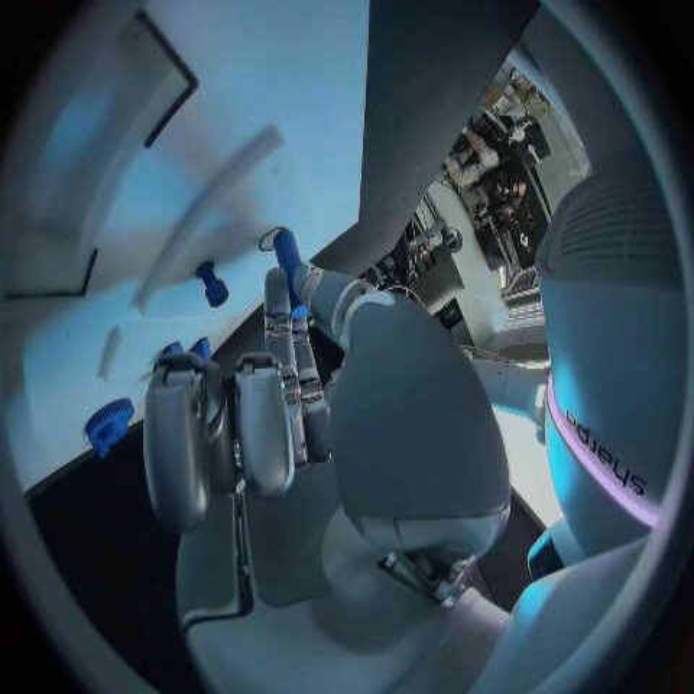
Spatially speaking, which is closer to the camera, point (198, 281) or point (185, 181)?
point (185, 181)

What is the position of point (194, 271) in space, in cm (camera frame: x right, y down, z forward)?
(-8.5, -3.5, 9.1)

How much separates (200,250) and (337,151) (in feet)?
0.304

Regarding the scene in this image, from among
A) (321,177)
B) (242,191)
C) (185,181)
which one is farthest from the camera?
(321,177)

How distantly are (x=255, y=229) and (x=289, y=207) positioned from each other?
2.6cm

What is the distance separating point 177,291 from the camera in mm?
91

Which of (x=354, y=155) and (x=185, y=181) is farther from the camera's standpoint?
(x=354, y=155)

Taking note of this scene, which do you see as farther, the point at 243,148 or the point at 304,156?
the point at 304,156

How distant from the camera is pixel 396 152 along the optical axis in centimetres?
13.6

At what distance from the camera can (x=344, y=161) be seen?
11.0 cm

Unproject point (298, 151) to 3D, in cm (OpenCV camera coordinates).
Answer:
(-2.2, -7.9, 7.9)

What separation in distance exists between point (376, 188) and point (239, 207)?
5.97 inches

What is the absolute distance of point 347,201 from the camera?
0.164 metres

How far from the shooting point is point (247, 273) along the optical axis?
0.477 ft

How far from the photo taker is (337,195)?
0.470 ft

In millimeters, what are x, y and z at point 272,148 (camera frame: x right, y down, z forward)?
(-31, -71, 67)

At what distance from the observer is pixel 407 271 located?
679mm

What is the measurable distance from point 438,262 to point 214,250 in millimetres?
1767

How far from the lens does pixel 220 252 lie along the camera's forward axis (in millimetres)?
97

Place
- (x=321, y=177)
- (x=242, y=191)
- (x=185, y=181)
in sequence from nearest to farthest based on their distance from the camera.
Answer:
(x=185, y=181), (x=242, y=191), (x=321, y=177)

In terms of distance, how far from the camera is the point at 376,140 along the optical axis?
11.0 cm

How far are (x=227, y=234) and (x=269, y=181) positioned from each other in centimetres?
3.3

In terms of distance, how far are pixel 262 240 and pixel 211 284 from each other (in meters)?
0.044
